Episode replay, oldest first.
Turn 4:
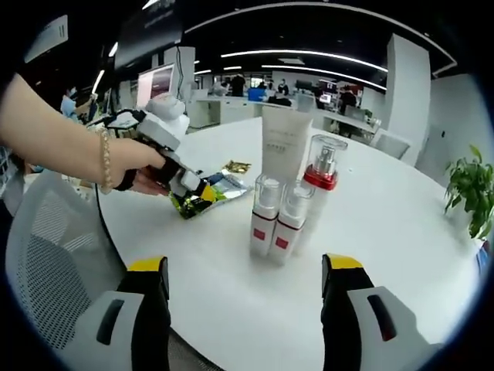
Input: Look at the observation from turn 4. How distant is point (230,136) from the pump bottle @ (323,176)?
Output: roughly 626 mm
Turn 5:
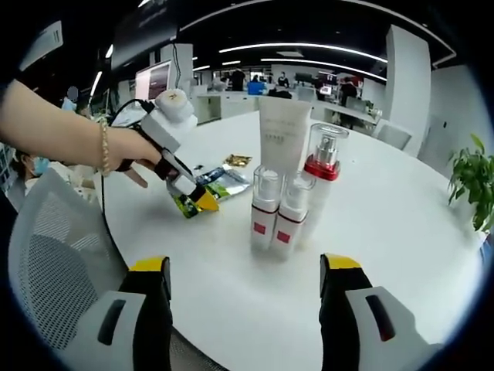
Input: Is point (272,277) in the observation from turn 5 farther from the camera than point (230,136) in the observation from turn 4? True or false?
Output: false
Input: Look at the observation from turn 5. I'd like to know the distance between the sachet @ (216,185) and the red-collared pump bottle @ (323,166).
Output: roughly 237 mm
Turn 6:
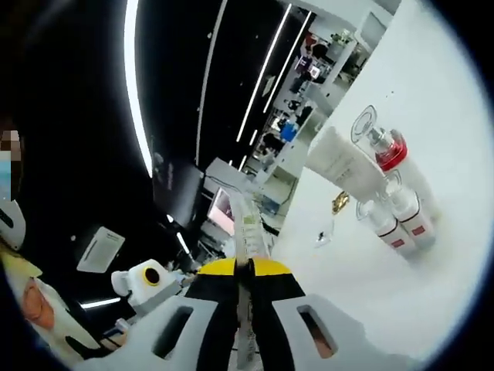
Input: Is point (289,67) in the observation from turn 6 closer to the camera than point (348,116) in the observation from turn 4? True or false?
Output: false
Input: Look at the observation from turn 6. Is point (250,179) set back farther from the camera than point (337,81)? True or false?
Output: true
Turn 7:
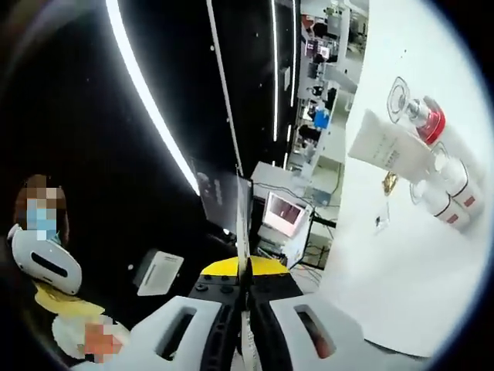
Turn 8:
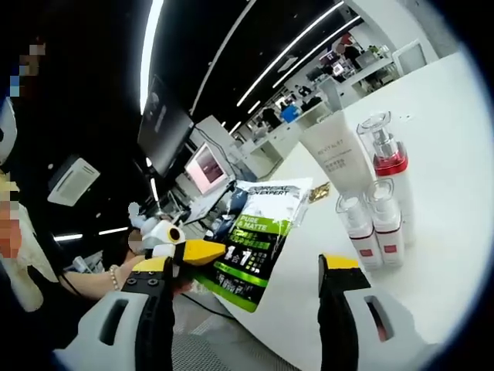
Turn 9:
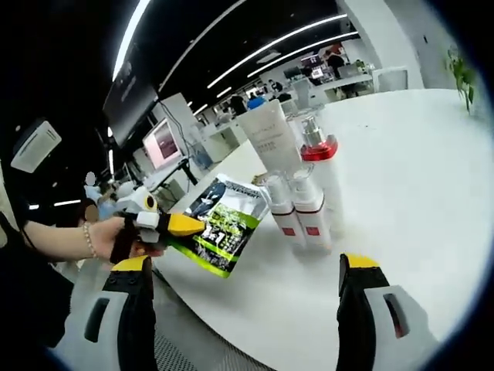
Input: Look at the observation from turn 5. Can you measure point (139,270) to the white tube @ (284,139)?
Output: roughly 179 mm
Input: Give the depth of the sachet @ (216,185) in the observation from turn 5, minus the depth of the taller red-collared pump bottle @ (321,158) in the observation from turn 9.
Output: 198 mm
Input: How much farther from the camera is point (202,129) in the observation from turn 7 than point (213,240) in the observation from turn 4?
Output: 2516 mm
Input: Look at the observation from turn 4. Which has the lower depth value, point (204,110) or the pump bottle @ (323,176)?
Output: the pump bottle @ (323,176)
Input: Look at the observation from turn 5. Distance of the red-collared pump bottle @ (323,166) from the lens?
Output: roughly 152 mm
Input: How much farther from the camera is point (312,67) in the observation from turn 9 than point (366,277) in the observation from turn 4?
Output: 3354 mm
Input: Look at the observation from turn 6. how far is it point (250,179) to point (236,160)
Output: roughly 1691 mm
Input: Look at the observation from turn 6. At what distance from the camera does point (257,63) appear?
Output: roughly 3612 mm
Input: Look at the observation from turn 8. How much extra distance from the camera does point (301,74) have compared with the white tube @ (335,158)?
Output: roughly 3845 mm
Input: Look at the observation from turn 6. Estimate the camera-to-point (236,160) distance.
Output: roughly 5711 mm
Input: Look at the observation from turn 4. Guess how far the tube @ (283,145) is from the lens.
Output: roughly 181 mm
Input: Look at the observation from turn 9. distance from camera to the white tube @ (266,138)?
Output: roughly 184 mm
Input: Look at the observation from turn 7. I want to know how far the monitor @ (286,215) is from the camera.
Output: roughly 885 mm
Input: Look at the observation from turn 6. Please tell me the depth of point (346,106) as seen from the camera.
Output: roughly 672 mm
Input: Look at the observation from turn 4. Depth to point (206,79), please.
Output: roughly 4512 mm
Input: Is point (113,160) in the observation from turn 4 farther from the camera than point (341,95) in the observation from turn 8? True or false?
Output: false
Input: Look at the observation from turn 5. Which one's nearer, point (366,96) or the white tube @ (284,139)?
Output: the white tube @ (284,139)
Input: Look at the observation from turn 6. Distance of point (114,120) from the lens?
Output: roughly 1526 mm
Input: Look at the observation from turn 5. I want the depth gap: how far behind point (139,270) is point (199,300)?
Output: roughly 79 mm
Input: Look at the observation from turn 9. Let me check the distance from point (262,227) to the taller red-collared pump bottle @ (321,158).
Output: roughly 184 mm
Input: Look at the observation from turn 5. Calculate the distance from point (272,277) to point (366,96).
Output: roughly 5418 mm
